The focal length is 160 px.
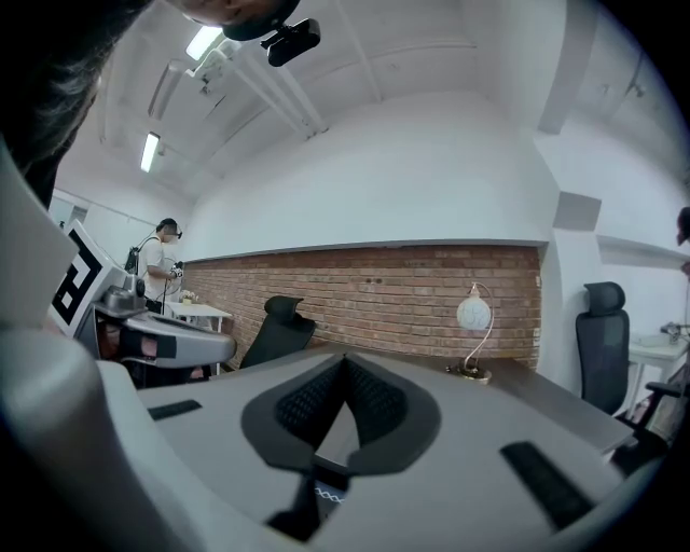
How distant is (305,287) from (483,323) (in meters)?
1.12

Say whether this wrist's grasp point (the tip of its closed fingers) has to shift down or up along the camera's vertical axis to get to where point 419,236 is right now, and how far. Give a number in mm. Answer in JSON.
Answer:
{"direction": "up", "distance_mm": 260}

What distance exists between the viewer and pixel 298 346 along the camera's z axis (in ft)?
2.77

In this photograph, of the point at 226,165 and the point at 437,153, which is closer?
the point at 437,153

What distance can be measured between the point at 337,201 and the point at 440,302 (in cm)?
94.7

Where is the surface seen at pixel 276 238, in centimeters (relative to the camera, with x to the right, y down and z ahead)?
(-58.0, -30.2, 130.5)

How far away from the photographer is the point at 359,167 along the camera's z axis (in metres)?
1.08

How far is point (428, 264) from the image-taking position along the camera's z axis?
0.90m

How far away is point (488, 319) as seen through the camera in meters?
0.47

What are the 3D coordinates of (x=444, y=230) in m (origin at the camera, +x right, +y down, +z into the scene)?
(0.541, -0.238, 0.780)

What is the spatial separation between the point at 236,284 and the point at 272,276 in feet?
2.07

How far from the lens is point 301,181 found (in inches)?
52.02

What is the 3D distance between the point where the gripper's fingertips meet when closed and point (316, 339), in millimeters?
1115

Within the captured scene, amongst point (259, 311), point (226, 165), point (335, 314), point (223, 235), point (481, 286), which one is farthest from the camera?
point (226, 165)

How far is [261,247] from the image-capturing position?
4.509 ft

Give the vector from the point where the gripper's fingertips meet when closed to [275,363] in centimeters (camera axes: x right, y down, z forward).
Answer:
(-28.2, 32.2, 49.0)

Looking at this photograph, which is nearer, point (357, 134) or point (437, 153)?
point (437, 153)

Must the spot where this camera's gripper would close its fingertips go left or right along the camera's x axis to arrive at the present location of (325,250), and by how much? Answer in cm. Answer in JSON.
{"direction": "left", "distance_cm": 14.3}

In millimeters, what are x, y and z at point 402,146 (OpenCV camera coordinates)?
(423, -934, 963)

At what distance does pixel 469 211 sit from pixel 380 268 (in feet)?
2.06

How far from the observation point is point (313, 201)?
1.21m

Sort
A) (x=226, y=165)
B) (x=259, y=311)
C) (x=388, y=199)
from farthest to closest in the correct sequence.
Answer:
(x=226, y=165) → (x=259, y=311) → (x=388, y=199)

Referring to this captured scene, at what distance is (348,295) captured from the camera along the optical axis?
3.544ft

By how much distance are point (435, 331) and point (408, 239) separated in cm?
54.2

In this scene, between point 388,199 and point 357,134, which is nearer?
point 388,199

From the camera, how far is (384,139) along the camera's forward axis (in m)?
1.04

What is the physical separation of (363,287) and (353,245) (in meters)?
0.28
